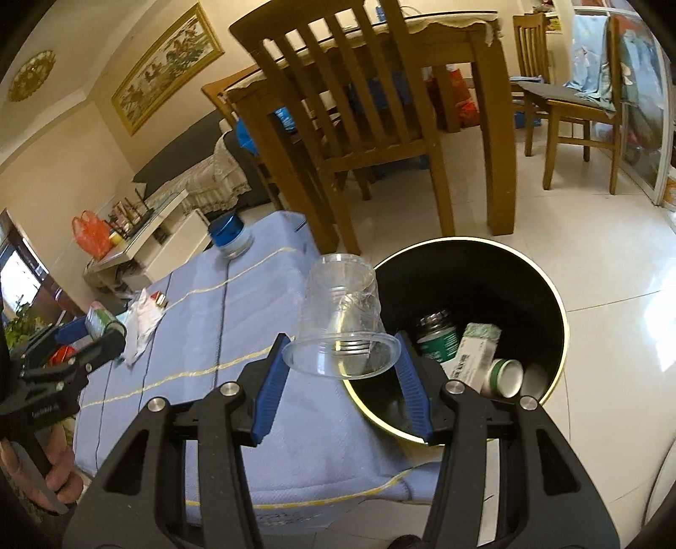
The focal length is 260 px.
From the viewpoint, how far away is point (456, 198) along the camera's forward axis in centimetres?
106.2

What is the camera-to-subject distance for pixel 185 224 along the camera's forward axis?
141.9 cm

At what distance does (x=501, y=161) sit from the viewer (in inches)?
24.56

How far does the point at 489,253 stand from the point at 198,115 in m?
2.902

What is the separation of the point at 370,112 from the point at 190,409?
28.00 inches

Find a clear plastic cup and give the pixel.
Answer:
(341, 325)

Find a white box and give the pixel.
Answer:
[475, 351]

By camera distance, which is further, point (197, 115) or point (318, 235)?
point (197, 115)

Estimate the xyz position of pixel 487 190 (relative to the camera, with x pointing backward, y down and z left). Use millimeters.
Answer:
(-772, -286, -513)

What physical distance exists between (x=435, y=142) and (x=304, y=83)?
393mm

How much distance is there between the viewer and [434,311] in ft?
1.181

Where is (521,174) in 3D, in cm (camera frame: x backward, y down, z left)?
(-101.2, -49.6, -91.0)

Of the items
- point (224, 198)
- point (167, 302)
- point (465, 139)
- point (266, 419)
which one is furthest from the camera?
point (224, 198)

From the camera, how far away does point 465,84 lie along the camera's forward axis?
1384 mm

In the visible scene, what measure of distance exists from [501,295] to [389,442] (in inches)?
8.94

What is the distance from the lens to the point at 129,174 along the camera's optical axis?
2.578 meters

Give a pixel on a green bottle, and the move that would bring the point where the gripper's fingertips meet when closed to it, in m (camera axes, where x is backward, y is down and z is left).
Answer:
(437, 338), offset (-0.212, 0.057, -0.136)

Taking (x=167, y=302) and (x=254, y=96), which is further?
(x=254, y=96)

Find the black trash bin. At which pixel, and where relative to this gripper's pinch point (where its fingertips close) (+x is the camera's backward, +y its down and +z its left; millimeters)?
[554, 296], offset (-71, -12, -218)

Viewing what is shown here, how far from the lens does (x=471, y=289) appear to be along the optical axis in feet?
1.067

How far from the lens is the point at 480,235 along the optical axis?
86.7 centimetres
